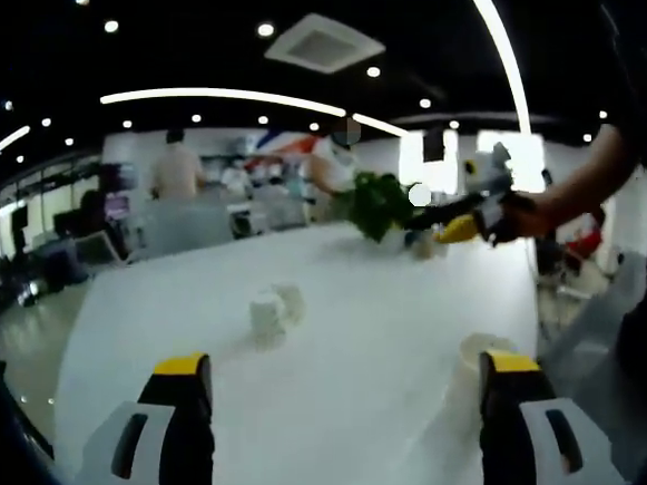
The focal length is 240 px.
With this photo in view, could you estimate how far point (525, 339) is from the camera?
301mm

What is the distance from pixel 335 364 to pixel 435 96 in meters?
4.804

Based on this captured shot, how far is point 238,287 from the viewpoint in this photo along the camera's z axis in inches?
23.72

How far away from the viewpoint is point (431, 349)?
1.100ft

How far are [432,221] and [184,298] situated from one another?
591 mm

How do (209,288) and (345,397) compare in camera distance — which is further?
(209,288)

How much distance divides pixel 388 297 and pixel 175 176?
2274 mm

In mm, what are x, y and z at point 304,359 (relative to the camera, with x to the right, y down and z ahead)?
(-31, 180, 336)

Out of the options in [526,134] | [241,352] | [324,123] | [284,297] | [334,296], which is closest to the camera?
[241,352]

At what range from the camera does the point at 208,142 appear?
4467 mm

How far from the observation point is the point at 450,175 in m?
5.130

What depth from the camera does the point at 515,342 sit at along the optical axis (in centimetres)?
30.1

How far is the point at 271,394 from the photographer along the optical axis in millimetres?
264

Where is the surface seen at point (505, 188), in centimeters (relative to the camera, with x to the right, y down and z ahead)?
(26.0, -8.2, 26.5)

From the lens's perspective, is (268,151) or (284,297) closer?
(284,297)

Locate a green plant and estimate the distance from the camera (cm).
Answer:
[379,205], 75.5 cm

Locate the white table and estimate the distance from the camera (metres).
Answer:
(360, 428), 0.207 metres

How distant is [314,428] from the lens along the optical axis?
210 millimetres

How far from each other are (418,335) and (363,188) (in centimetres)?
54.8
